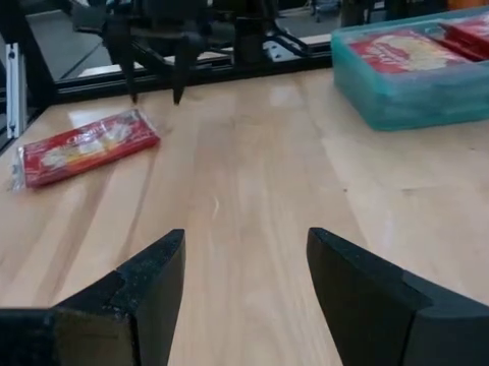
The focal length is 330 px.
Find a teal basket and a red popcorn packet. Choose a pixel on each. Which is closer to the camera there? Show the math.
Teal basket: pixel (482, 90), depth ≈ 32.2 cm
Red popcorn packet: pixel (56, 158), depth ≈ 39.3 cm
Compare the depths: 32.2 < 39.3
Closer to the camera: teal basket
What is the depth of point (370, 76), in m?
0.337
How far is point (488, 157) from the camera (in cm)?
29.9
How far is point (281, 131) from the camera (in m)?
0.388
